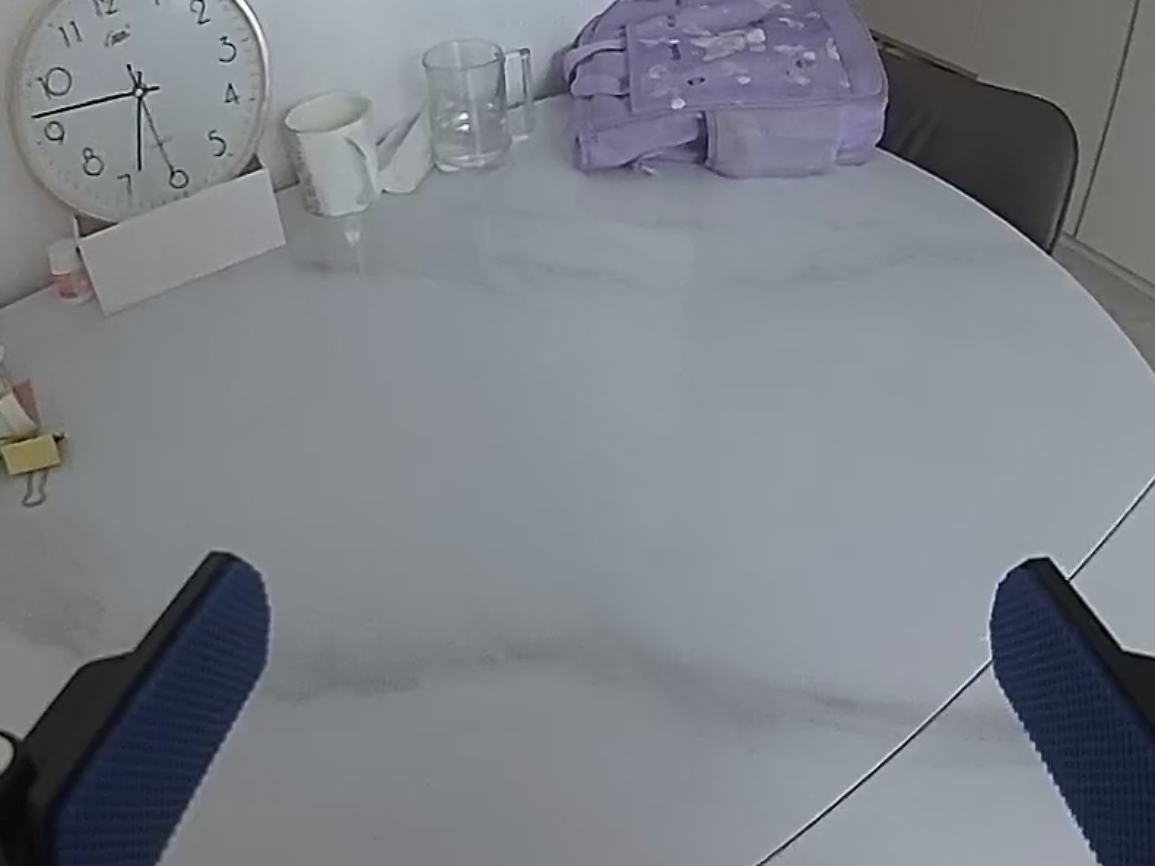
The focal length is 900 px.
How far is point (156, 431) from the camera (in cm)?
62.5
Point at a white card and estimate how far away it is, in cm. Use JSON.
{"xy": [181, 251], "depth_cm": 74.7}
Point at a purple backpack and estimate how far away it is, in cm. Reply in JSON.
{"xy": [730, 79], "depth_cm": 89.0}
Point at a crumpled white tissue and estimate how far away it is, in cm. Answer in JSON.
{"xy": [399, 148], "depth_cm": 88.2}
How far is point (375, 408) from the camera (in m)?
0.649
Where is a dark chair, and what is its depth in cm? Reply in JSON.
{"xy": [979, 143], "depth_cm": 89.8}
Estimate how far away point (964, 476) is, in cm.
59.6
